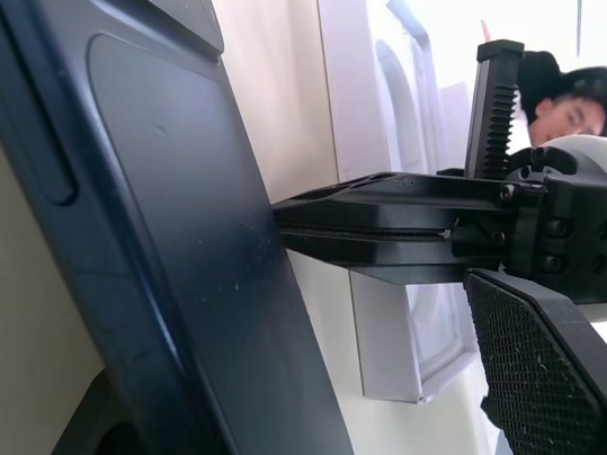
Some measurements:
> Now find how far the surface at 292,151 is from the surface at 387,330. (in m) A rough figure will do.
Roughly 0.08 m
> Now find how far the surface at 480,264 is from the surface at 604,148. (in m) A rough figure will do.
Roughly 0.05 m
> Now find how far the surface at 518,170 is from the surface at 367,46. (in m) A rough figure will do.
Roughly 0.08 m
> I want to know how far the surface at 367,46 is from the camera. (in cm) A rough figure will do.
Roughly 18 cm
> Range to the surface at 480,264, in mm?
Roughly 132 mm
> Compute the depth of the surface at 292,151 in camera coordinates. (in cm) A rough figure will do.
Roughly 15 cm
